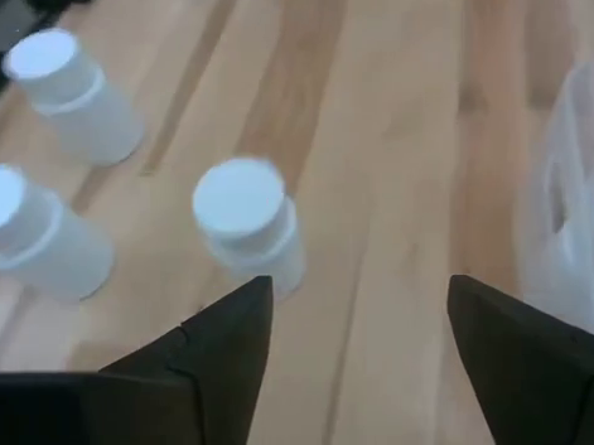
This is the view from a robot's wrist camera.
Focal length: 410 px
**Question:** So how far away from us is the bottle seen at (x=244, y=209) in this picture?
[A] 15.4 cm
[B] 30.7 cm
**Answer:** A

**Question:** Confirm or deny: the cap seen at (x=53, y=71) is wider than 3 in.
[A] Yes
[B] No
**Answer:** B

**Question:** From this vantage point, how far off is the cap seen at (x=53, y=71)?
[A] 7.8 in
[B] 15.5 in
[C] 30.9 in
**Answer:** A

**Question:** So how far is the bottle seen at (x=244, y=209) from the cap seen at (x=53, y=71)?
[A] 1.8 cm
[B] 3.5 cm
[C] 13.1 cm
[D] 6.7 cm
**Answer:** C

